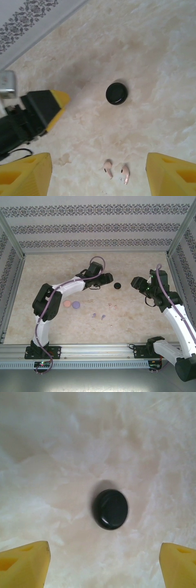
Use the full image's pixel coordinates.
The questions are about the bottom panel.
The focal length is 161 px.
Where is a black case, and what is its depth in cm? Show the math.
Location: (110, 509)
Opposite edges: (110, 489), (110, 530)
Size in the image = 530 - 489 = 41 px
Actual size ≈ 4.8 cm
Depth = focal length × actual size / size in the image = 161 × 4.8 / 41 = 18.8 cm
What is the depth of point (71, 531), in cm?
17.3
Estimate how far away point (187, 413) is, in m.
0.363
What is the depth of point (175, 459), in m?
0.321
